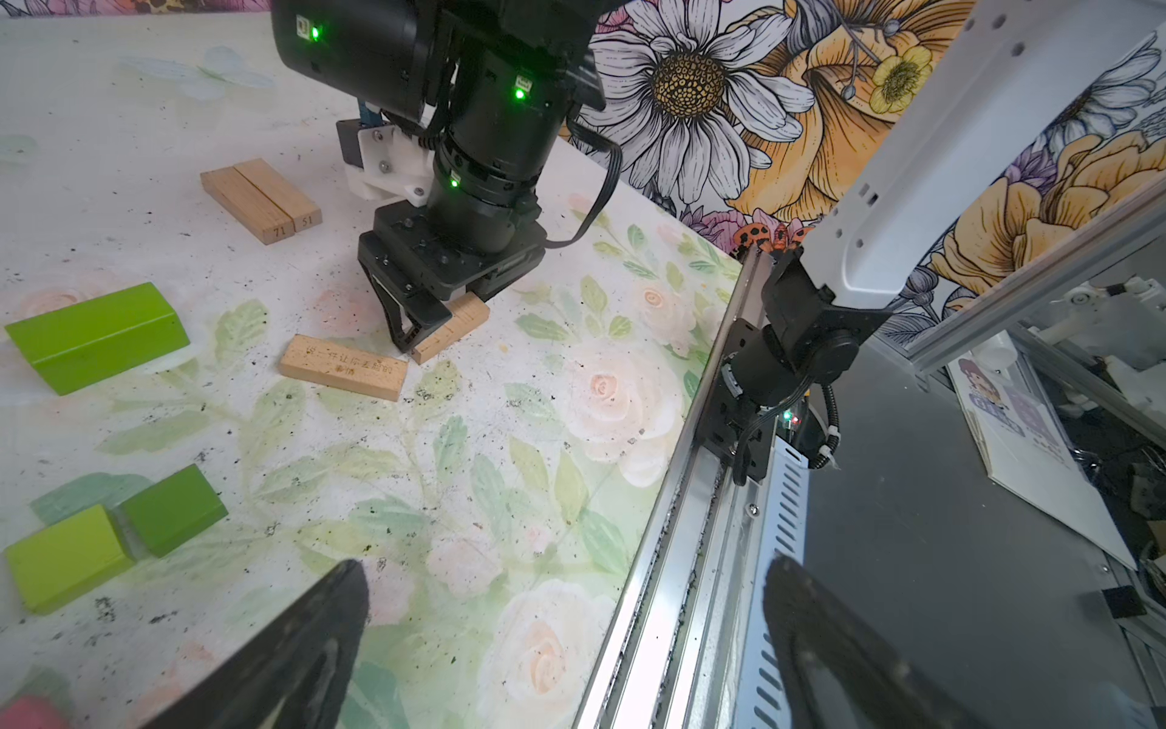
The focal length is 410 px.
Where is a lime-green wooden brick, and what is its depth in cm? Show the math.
Pixel: (176, 507)
Edge pixels: (156, 483), (191, 537)
Span in pixels = √((191 - 156)² + (537 - 483)²) = 64 px
Real span ≈ 3.1 cm
Depth = focal length · real span / span in pixels = 410 · 3.1 / 64 = 19.9 cm
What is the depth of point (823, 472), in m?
0.412
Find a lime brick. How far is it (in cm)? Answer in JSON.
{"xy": [82, 342], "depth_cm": 21.8}
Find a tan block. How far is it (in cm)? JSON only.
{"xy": [322, 362], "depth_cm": 27.6}
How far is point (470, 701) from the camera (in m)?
0.215
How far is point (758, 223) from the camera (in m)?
0.644
